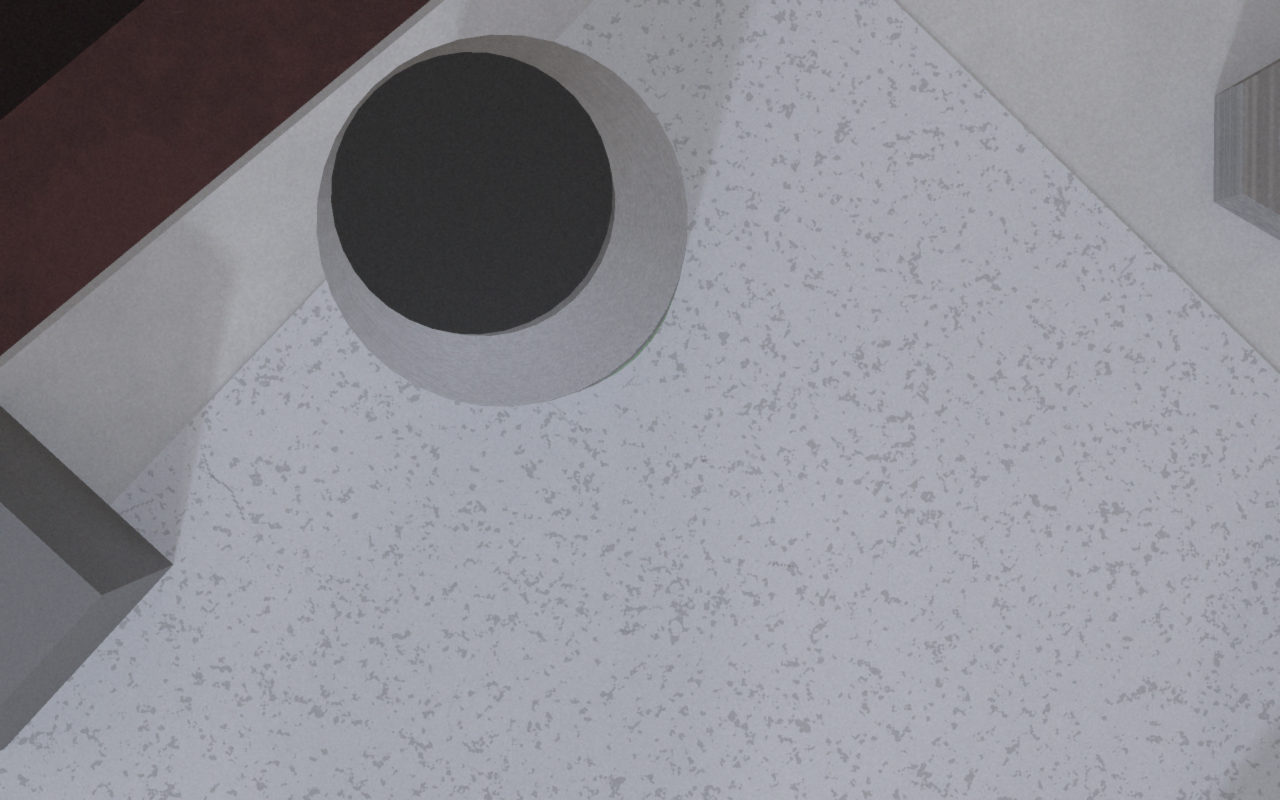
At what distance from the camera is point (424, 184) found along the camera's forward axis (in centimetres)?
20.4

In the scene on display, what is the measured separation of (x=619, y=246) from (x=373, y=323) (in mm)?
33

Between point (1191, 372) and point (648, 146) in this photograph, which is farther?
point (1191, 372)

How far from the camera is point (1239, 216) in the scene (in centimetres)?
33.6

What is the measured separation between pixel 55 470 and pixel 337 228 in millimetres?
147

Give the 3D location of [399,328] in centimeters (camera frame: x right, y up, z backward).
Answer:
(-2.9, 0.9, -23.1)

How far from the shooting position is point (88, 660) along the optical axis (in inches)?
13.37

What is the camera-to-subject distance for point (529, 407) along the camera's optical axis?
338 millimetres

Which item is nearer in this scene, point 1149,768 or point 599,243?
point 599,243

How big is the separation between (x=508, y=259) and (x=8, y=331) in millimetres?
1023

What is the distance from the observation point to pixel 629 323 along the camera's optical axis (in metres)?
0.239

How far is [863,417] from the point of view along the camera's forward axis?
33.8 cm

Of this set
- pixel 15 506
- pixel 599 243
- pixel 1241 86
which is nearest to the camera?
pixel 599 243

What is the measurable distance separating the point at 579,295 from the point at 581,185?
0.072 ft

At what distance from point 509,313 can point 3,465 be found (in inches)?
5.53

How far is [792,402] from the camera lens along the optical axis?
0.338 m

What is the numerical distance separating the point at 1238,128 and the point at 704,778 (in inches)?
5.68

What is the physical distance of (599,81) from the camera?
0.781 ft

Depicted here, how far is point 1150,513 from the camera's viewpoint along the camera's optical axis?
0.338 m

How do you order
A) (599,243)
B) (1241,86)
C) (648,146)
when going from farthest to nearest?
(1241,86) > (648,146) > (599,243)

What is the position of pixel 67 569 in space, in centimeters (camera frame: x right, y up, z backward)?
(-8.8, -2.6, -29.5)

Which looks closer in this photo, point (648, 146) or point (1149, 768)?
point (648, 146)

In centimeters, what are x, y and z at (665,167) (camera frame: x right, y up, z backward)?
(0.3, 2.9, -24.0)
